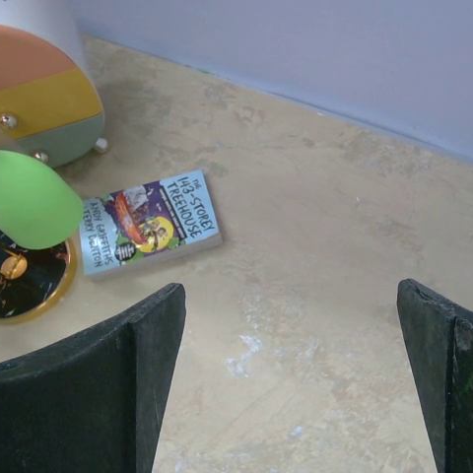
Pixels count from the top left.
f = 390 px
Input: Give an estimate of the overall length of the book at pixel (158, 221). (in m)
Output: approx. 0.199 m
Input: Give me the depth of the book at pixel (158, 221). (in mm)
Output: approx. 580 mm
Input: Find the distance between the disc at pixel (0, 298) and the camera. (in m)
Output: approx. 0.527 m
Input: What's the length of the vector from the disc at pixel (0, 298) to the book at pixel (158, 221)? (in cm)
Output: approx. 23.5 cm
